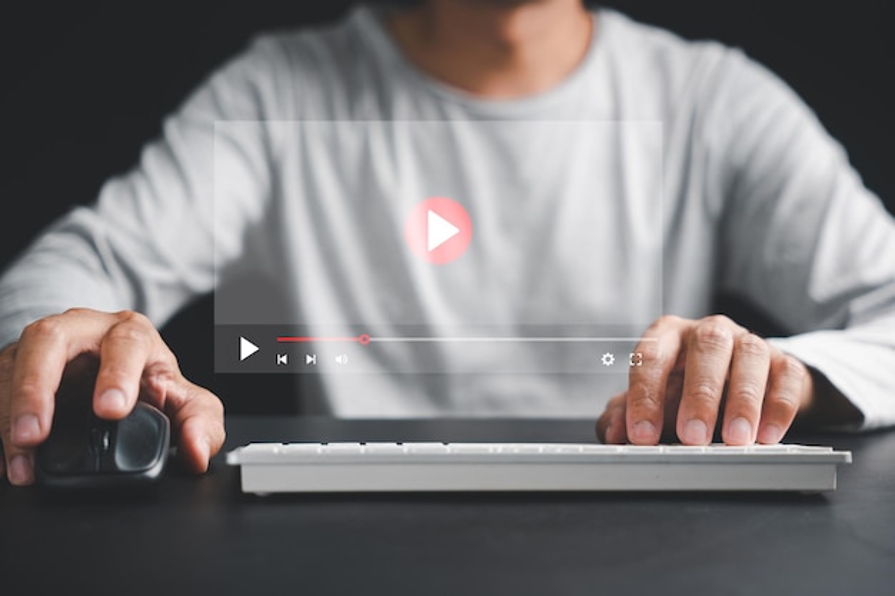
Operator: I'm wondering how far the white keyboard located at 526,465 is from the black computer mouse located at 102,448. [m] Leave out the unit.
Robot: 0.201
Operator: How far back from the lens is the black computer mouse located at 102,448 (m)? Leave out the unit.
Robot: 0.587
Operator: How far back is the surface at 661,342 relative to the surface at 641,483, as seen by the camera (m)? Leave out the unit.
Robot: 0.096
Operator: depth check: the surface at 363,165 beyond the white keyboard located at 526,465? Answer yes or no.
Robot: Yes
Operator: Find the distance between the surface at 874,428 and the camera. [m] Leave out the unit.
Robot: 0.772
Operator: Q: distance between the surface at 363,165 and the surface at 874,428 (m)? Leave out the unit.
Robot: 0.383
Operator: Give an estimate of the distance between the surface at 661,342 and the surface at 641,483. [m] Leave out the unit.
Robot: 0.117
